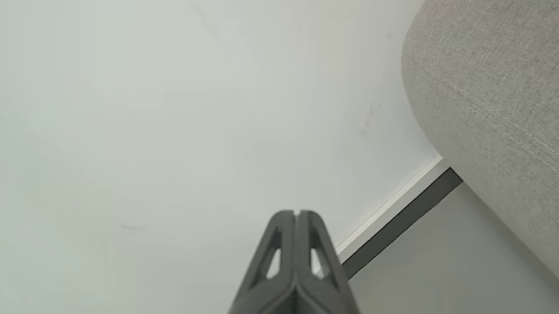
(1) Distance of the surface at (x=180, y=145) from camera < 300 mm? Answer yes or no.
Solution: No
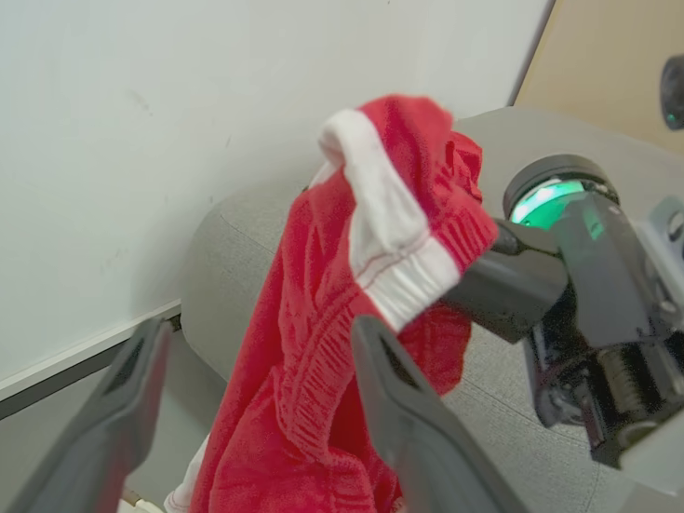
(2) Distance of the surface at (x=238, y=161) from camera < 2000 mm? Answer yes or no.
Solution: Yes
